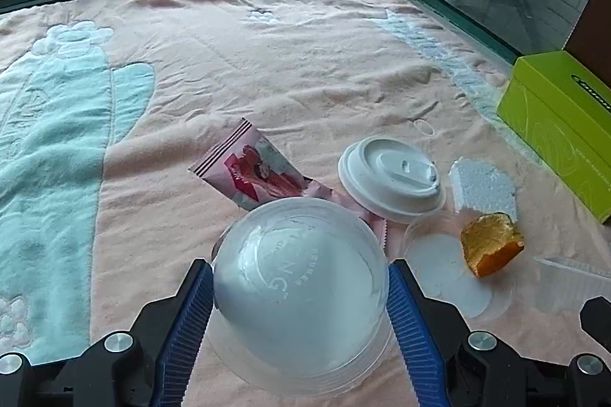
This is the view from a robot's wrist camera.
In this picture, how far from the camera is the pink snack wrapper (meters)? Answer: About 0.241 meters from the camera.
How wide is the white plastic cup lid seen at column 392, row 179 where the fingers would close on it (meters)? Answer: Around 0.089 meters, I'd say.
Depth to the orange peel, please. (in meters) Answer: About 0.251 meters from the camera.
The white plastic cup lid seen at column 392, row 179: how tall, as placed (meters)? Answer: Its top is 0.023 meters up.
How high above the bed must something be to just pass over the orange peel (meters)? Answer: It reaches 0.038 meters.
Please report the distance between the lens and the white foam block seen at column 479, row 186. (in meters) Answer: 0.300 meters from the camera.
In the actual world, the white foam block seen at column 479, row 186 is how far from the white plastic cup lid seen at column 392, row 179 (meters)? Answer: Around 0.080 meters, point to point.
